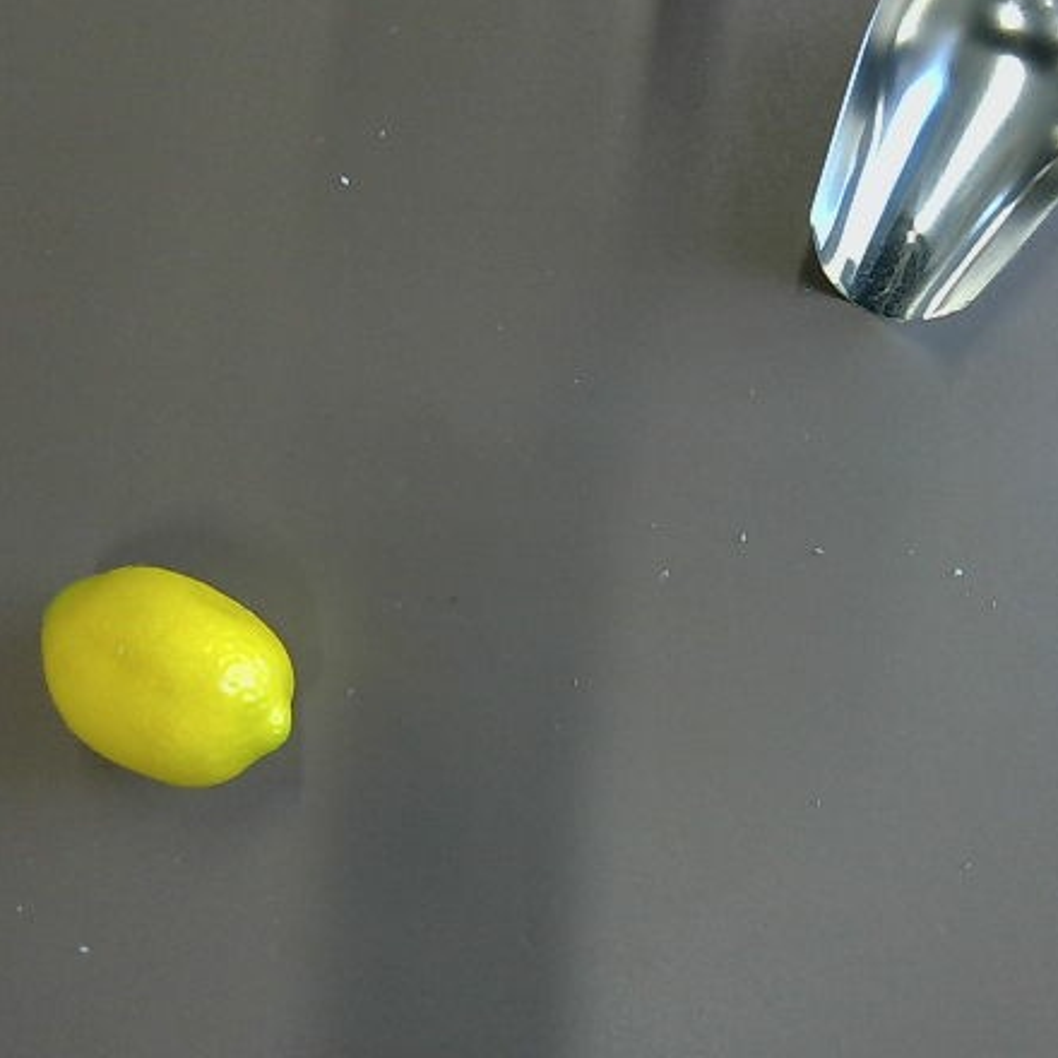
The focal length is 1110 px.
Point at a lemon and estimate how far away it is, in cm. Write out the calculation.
Pixel: (164, 672)
Edges: (44, 630), (289, 722)
Size in pixels = √((289 - 44)² + (722 - 630)²) = 262 px
Physical size ≈ 8.4 cm
Depth = focal length × physical size / size in pixels = 1110 × 8.4 / 262 = 35.6 cm
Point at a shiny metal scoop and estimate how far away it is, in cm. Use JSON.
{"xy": [996, 73], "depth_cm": 39.4}
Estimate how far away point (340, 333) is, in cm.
41.5
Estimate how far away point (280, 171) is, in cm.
42.1
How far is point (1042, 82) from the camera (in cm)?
39.2
